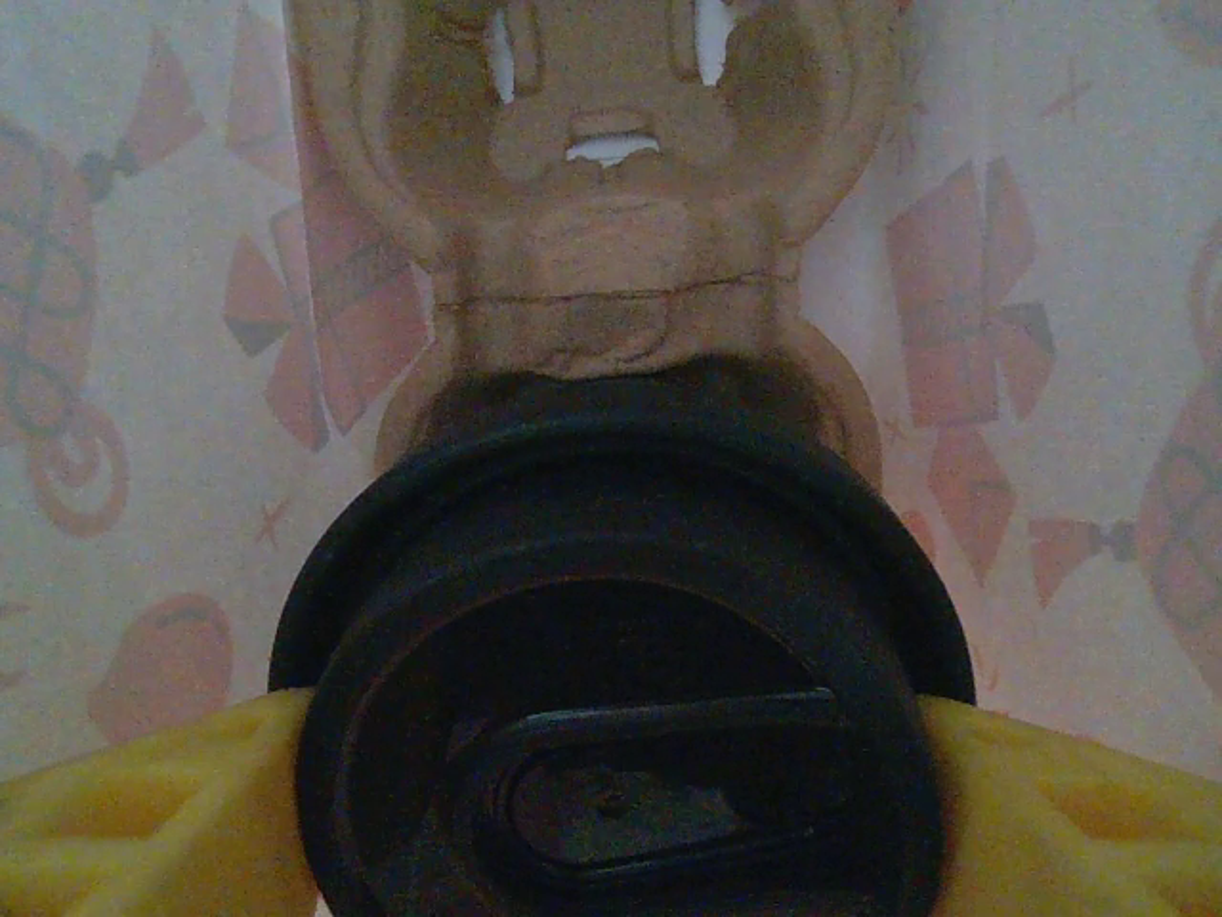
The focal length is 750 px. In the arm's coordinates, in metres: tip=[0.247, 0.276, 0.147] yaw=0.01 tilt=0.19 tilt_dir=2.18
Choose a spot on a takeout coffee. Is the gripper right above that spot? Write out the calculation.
Takeout coffee: at (621, 726)
Spot straight below the gripper: (621, 733)
Offset right in the image: about 0.001 m
Offset up in the image: about 0.007 m
Image right, in the arm's axes = (cos(yaw), sin(yaw)) = (cos(0.01), sin(0.01)) = (1.000, 0.010)
Image up, in the arm's axes = (-sin(yaw), cos(yaw)) = (-0.010, 1.000)
Move = offset right * image right + offset up * image up = 0.001 * (1.000, 0.010) + 0.007 * (-0.010, 1.000) = (0.001, 0.007) m
New position = tip + move = (0.247, 0.276) + (0.001, 0.007) = (0.248, 0.283) m
Length of the move = sqrt(0.001^2 + 0.007^2) = 0.007 m
Lined up (within 0.02 m)? 0.007 < 0.02, so yes
